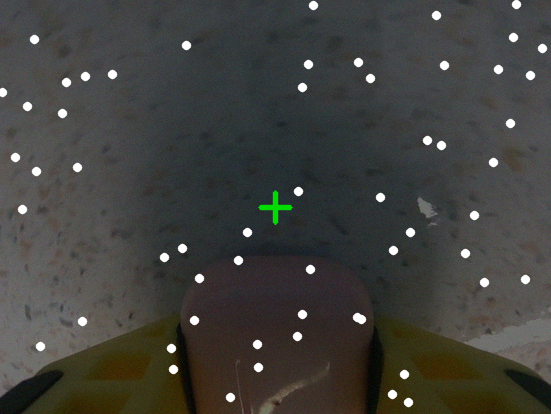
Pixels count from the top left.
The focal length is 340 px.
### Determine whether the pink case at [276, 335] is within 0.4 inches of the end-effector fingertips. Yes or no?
no

